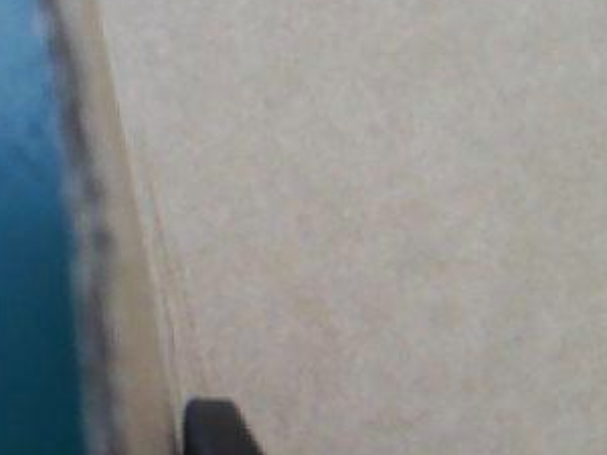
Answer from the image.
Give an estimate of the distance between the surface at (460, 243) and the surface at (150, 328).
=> approximately 3.0 inches
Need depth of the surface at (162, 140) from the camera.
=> approximately 9.1 inches
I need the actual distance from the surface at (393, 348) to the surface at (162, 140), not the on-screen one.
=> approximately 2.9 inches
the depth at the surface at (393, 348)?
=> approximately 9.5 inches
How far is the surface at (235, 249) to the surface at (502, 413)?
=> approximately 2.9 inches
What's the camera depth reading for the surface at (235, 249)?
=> approximately 9.2 inches
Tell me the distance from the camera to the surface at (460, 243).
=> approximately 9.6 inches
